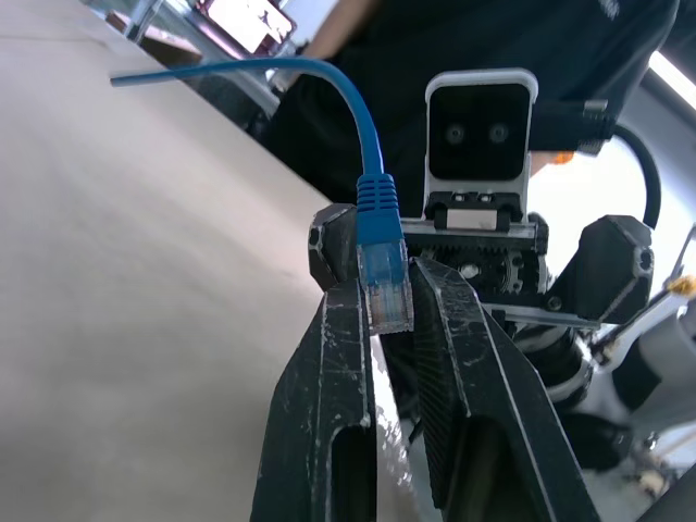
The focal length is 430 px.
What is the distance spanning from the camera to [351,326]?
0.072 meters

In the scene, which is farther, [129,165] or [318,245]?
[129,165]

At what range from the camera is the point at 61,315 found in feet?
0.531

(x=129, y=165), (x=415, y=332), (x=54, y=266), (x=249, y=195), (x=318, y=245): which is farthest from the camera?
(x=249, y=195)

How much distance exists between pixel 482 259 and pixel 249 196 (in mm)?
286

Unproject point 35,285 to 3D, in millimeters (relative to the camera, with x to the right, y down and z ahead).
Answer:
(-121, 9, 164)

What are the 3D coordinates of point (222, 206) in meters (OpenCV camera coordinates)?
(-0.101, -0.046, 0.346)

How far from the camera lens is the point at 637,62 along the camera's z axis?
0.697 m

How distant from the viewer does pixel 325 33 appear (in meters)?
0.789

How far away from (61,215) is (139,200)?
0.063 metres

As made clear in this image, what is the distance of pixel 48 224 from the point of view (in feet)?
0.641

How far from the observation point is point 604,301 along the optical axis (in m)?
0.141

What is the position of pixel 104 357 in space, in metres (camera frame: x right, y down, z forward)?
(-0.092, 0.036, 0.161)

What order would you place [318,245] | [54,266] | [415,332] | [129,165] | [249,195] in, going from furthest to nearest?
[249,195] → [129,165] → [54,266] → [318,245] → [415,332]

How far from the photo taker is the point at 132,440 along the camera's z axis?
142 mm

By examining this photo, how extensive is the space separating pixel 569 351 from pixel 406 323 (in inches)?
8.24

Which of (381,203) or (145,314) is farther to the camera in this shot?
(145,314)

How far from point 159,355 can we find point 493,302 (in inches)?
5.51

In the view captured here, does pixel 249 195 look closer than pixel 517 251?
No

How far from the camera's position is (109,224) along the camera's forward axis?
0.227 meters

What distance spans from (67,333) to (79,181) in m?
0.118

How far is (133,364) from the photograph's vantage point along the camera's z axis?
6.58 inches

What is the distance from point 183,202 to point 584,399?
1.017 feet
